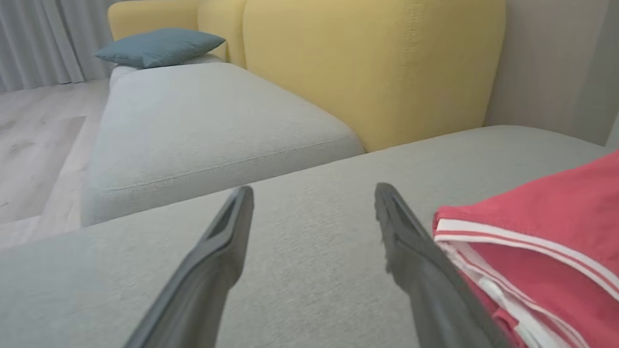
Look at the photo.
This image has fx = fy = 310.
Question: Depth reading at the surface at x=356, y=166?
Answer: 45.6cm

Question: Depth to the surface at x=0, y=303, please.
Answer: 25.4cm

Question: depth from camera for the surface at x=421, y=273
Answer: 7.3cm

